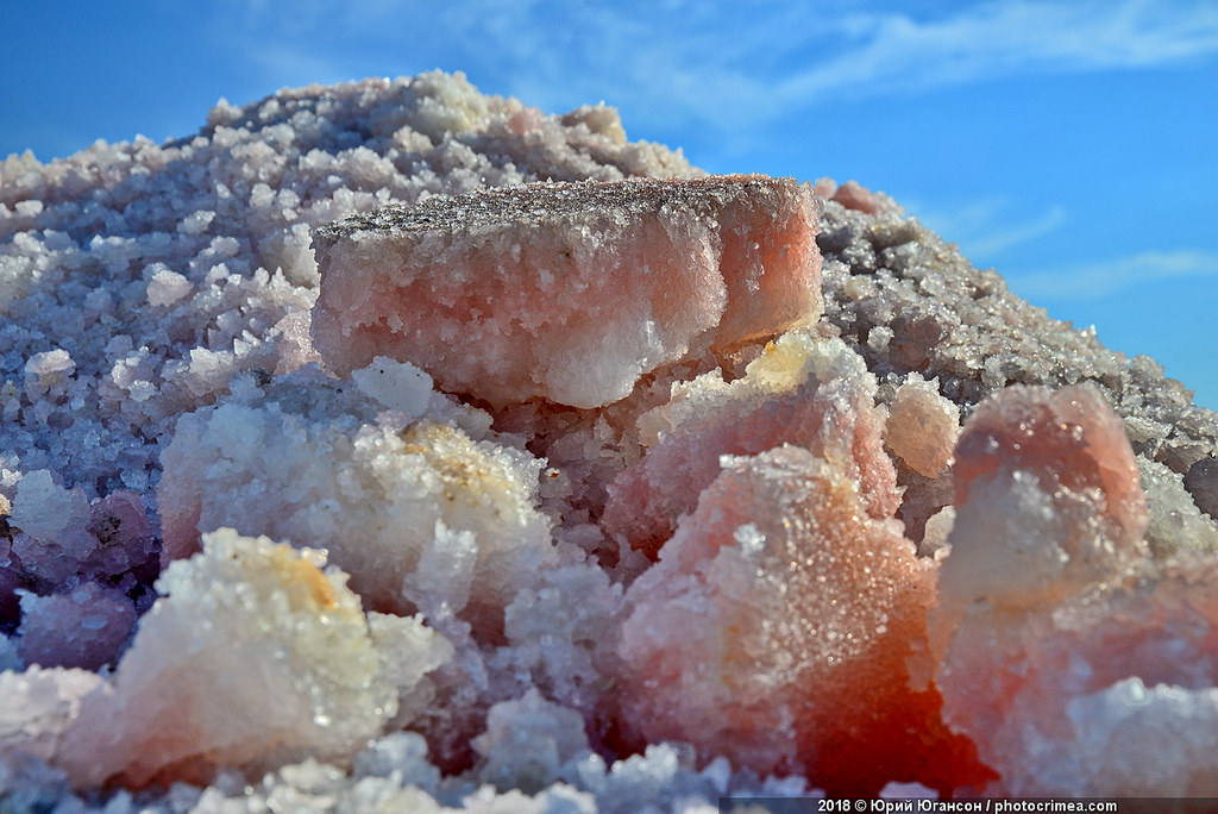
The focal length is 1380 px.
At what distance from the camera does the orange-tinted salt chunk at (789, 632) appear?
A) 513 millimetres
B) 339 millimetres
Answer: B)
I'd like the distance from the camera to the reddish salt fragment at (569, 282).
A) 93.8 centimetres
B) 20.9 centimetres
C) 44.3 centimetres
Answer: C)
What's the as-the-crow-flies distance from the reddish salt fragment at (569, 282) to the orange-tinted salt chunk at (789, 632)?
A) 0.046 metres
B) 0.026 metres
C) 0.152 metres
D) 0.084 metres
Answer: C)
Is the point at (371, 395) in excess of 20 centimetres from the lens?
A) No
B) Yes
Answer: B)
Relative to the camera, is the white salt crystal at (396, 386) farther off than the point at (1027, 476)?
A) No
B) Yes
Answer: B)
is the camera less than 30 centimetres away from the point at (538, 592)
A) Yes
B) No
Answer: B)
